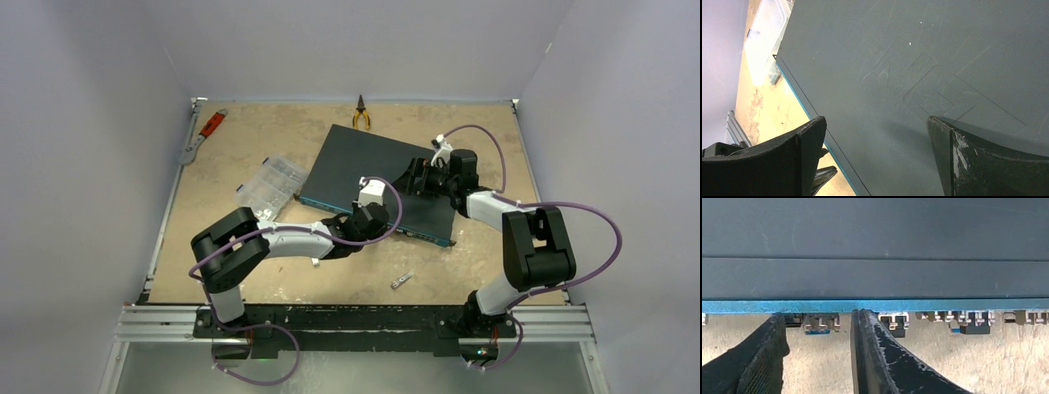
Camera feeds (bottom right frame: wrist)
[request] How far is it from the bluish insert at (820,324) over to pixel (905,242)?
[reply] They're about 4.8 cm apart.
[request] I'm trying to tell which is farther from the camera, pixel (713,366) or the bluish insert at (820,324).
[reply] The bluish insert at (820,324), I'd say.
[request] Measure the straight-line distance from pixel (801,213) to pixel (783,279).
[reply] That's roughly 2.7 cm.
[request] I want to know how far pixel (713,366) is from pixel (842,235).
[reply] Close to 7.7 cm.
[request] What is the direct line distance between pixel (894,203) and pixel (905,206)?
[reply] Close to 0.5 cm.
